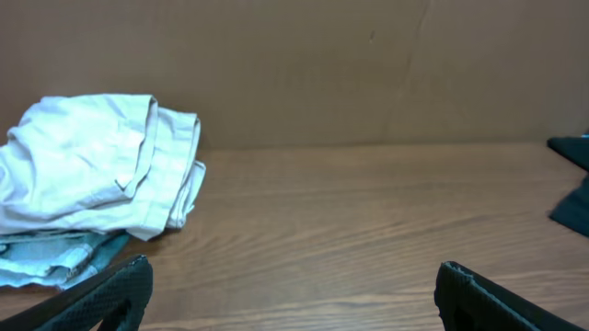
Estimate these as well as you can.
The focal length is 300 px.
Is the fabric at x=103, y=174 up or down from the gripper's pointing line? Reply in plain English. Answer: Shift down.
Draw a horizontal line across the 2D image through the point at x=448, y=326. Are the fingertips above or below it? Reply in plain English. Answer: In the 2D image, the fingertips are above the point at x=448, y=326.
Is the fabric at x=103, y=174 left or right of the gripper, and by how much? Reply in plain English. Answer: Looks like 10.1 inches to the left.
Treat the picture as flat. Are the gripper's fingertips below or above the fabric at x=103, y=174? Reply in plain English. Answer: The gripper's fingertips appear below the fabric at x=103, y=174 in the picture.
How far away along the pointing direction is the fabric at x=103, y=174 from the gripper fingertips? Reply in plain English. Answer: I'd say 11.1 inches.
